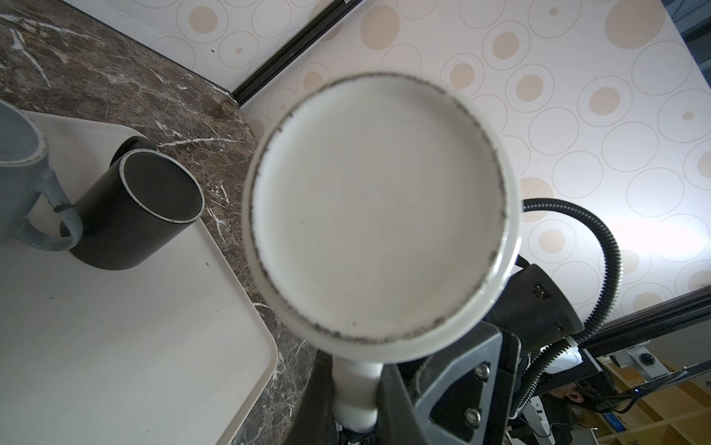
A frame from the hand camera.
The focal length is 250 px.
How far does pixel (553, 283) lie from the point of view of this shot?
7.6 inches

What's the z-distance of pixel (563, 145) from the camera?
23.5 inches

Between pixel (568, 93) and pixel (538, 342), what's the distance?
25.6 inches

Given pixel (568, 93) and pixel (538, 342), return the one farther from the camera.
pixel (568, 93)

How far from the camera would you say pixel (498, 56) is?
24.0 inches

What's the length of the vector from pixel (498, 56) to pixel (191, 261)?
30.4 inches

